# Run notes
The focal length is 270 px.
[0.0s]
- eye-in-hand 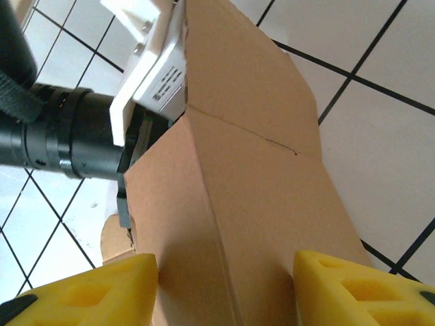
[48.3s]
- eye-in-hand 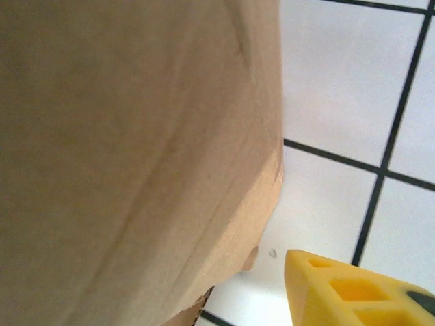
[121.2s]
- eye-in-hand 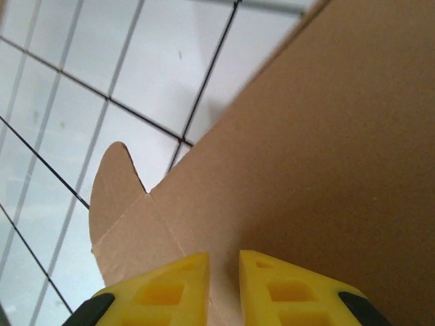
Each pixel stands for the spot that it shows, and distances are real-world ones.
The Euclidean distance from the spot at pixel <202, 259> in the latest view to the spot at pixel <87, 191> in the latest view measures 8.2 inches.
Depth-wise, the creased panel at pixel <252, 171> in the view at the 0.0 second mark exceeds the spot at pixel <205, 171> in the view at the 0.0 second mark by 0.9 inches.
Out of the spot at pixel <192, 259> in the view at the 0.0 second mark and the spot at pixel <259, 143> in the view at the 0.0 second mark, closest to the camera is the spot at pixel <192, 259> in the view at the 0.0 second mark.
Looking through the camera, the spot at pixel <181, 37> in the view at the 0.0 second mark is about 4.3 inches away.
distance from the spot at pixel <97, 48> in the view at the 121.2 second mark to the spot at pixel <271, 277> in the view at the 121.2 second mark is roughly 10.7 inches
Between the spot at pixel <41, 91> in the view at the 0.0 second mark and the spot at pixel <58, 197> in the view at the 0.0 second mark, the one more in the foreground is the spot at pixel <41, 91> in the view at the 0.0 second mark.
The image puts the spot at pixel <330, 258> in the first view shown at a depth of 3.2 inches.
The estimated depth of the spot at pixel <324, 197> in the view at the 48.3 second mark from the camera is 5.5 inches.
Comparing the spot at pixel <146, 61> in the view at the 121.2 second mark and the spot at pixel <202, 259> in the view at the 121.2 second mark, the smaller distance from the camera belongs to the spot at pixel <202, 259> in the view at the 121.2 second mark.
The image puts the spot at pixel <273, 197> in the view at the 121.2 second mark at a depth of 3.8 inches.
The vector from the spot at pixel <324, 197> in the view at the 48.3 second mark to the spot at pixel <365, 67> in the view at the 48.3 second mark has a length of 3.1 inches.
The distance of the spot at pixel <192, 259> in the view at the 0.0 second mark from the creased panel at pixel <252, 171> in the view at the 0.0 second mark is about 1.7 inches.
